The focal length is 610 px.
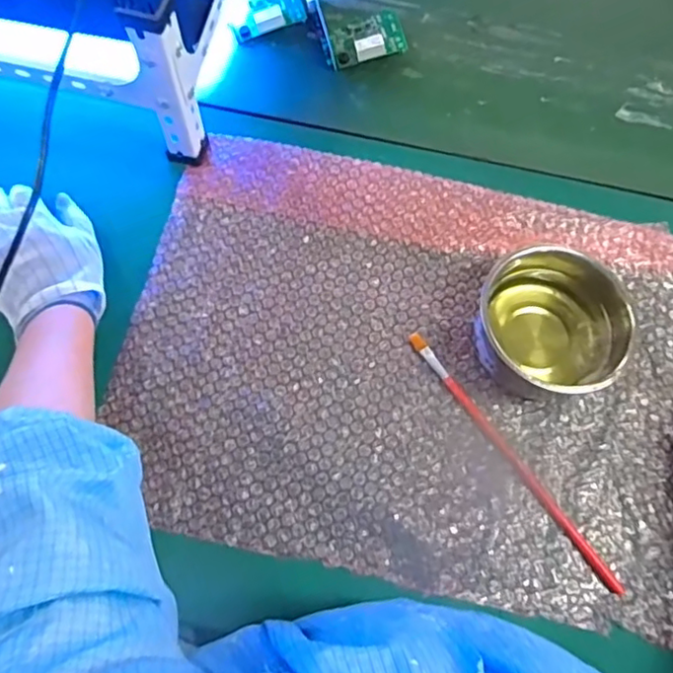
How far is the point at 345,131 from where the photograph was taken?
612mm

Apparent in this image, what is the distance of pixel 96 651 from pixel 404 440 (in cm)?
31.0

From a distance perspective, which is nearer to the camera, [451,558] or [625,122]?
[451,558]

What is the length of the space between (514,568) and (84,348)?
370 millimetres

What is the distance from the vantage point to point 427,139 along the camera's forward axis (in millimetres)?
609

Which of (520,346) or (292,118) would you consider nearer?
(520,346)

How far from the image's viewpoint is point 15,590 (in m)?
0.263

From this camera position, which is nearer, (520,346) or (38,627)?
(38,627)

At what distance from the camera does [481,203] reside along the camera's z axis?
1.854 feet

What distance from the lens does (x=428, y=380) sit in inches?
20.86

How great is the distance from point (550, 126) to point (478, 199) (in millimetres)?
138

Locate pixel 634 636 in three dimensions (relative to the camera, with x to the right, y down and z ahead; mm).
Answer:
(221, 221, 469)

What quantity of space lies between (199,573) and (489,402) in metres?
0.266

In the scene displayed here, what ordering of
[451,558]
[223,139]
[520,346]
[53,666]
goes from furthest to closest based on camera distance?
[223,139]
[520,346]
[451,558]
[53,666]

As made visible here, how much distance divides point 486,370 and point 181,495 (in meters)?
0.269

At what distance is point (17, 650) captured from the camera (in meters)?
0.243

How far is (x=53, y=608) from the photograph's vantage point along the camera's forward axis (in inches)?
10.38

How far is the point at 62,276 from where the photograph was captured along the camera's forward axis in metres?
0.502

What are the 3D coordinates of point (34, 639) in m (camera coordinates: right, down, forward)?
(-0.118, 0.117, 0.248)

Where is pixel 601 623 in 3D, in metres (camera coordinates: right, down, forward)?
(0.199, 0.213, 0.473)

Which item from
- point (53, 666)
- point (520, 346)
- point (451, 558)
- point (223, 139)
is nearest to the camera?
point (53, 666)

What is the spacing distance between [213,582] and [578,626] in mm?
274

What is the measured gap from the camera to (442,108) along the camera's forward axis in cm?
62.1
